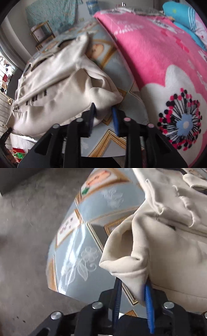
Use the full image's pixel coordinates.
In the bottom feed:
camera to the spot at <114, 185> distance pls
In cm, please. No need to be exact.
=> about 26cm
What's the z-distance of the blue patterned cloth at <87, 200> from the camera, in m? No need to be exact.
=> about 0.26m
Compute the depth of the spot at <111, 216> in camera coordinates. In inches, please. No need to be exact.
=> about 9in
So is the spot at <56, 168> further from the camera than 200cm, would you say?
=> no
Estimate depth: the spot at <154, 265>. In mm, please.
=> about 152mm
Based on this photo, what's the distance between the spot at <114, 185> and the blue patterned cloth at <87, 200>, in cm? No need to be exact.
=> about 7cm
